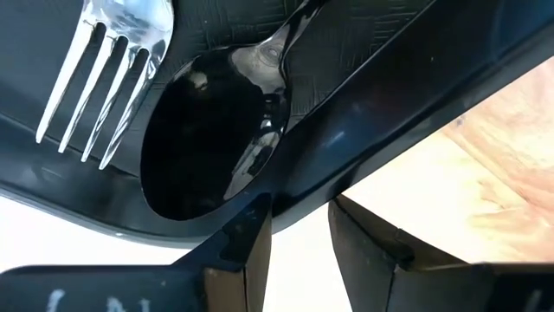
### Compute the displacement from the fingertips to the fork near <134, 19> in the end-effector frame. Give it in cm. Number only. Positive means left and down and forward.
[5.4, -6.6, -0.3]

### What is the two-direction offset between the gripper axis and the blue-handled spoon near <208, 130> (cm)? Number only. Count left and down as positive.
[3.7, -2.9]

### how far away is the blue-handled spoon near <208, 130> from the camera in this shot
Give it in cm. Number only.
10.7

